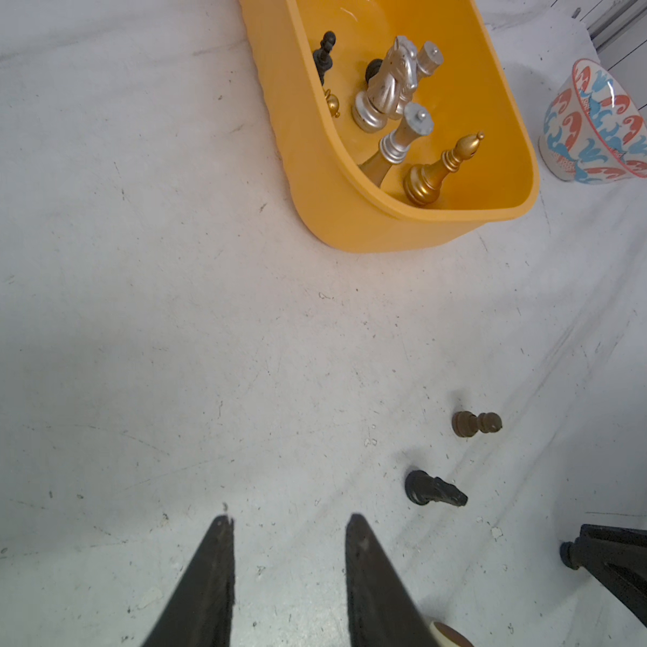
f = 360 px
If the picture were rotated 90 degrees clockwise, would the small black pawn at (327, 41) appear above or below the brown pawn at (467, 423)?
above
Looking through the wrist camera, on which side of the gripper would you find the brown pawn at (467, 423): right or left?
right
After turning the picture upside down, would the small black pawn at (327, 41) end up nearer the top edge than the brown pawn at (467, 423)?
no
